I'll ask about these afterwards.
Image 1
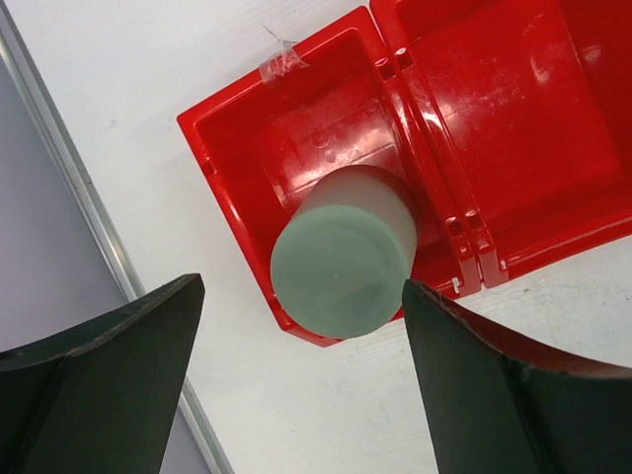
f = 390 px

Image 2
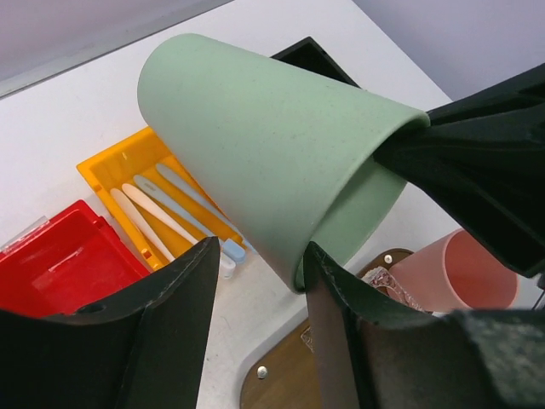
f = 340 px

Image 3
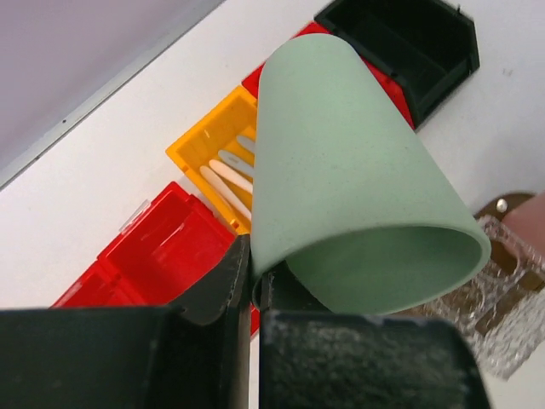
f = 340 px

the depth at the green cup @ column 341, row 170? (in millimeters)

108 millimetres.

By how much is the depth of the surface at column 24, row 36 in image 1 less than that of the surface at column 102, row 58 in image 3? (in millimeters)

182 millimetres.

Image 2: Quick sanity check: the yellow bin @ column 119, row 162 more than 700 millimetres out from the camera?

No.

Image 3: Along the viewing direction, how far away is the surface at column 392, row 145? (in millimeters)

116 millimetres.

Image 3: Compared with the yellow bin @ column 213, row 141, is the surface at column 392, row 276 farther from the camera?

No.

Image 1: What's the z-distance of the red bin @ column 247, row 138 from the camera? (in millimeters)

280 millimetres.

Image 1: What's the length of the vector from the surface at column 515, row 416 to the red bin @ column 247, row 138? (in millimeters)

252 millimetres.

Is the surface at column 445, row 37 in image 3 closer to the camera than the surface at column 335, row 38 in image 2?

Yes.

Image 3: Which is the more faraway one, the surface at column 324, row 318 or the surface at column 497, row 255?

The surface at column 497, row 255.

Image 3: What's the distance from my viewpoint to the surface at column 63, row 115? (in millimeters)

518 millimetres.

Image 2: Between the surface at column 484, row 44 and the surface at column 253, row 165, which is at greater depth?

The surface at column 484, row 44.

